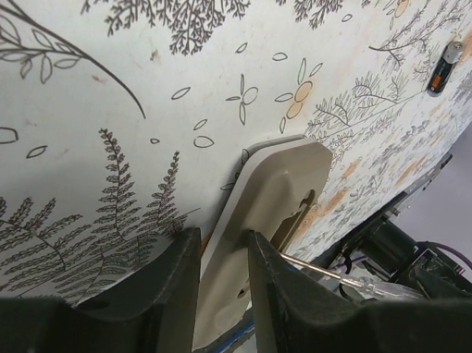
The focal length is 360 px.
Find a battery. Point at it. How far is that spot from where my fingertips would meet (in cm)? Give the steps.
Where the fingertips would meet: pixel (223, 237), depth ≈ 14.9 cm
Battery: pixel (454, 49), depth ≈ 21.9 cm
Ahead = object depth − fingertip depth = 21.9 − 14.9 = 7.0 cm
Right of the fingertips ≈ 14.1 cm
Down from the fingertips ≈ -10.6 cm
Total distance = √(ahead² + right² + down²) = √(7.0² + 14.1² + (-10.6)²) = 19.0 cm
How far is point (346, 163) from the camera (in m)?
0.239
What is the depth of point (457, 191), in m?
0.703
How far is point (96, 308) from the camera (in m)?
0.069
